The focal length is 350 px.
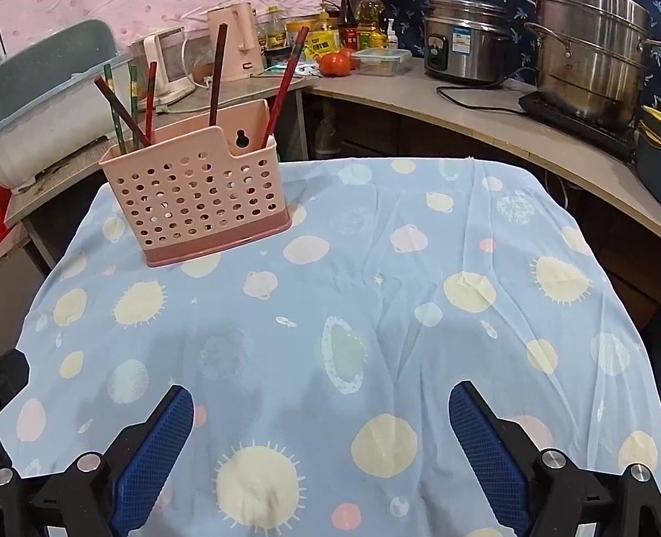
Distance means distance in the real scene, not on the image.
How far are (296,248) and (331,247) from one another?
3.7 cm

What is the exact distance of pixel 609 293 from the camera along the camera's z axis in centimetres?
27.6

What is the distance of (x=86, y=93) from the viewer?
0.531 m

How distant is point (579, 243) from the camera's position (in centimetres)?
33.5

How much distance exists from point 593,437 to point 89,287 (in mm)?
541

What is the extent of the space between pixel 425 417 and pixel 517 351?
0.099 metres

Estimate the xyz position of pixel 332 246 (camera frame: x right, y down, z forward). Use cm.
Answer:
(0.2, -2.3, 36.9)

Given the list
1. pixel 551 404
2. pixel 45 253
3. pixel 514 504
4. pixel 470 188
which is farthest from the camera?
pixel 45 253

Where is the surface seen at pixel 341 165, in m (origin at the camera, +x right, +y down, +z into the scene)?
(0.015, -0.148, 0.481)

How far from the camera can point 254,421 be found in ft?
0.777

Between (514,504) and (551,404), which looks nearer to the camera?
(514,504)

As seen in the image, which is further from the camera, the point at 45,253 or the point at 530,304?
the point at 45,253

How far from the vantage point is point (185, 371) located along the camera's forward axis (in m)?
0.272

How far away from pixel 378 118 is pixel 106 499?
3.106 ft

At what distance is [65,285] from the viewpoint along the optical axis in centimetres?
36.0

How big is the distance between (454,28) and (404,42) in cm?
57.5

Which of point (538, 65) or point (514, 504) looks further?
point (538, 65)

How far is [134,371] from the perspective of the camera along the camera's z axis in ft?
0.895

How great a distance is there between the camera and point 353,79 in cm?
86.8

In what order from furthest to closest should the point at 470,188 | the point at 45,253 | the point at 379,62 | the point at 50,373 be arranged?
the point at 379,62 → the point at 45,253 → the point at 470,188 → the point at 50,373

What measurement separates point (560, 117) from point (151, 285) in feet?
2.612

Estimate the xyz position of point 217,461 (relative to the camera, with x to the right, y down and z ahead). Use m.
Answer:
(-0.082, 0.137, 0.213)

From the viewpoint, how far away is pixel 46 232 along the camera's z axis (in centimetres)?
56.5
